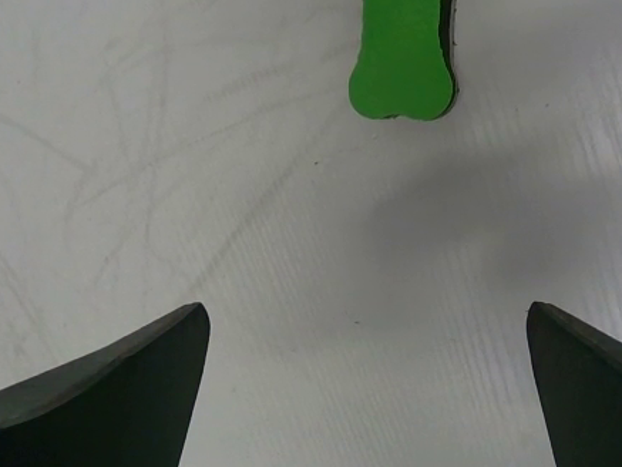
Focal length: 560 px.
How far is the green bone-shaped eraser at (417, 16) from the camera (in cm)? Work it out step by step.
True span ≈ 3.5 cm
Opposite edges: (362, 16), (452, 17)
Span in the image = √((452 − 362)² + (17 − 16)²) = 90 px
Depth = focal length × true span ÷ span in the image = 560 × 3.5 ÷ 90 = 21.8 cm
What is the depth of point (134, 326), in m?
0.289
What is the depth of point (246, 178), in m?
0.254
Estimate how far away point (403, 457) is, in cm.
25.7
